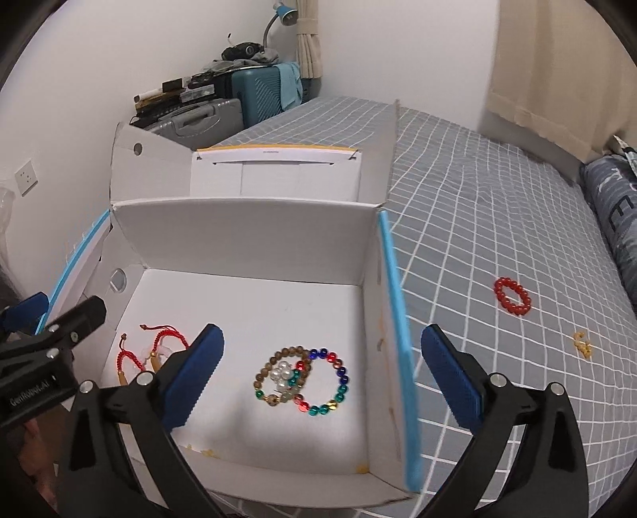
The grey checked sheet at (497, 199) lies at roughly 54.8 centimeters from the camera.
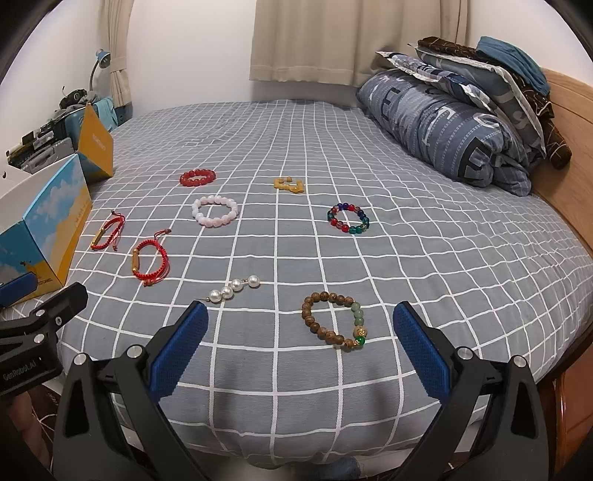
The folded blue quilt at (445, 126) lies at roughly 47.9 centimeters from the camera.
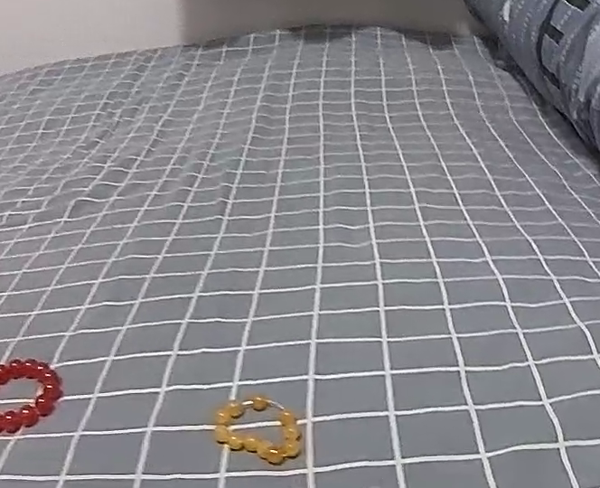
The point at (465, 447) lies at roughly 29.5 centimeters from the camera.
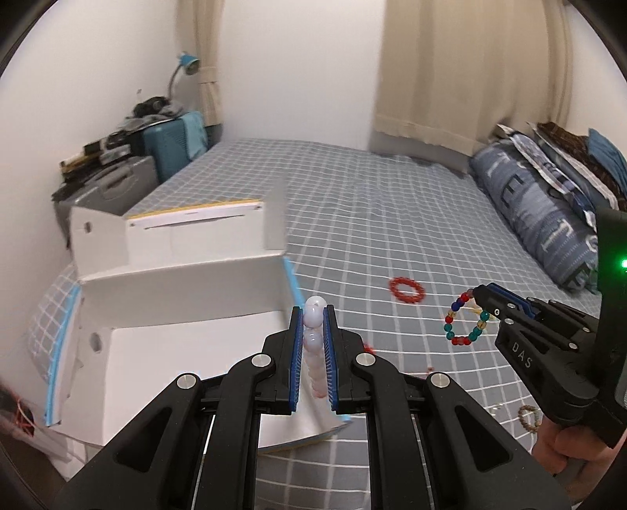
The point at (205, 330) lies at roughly 35.0 centimeters from the camera.
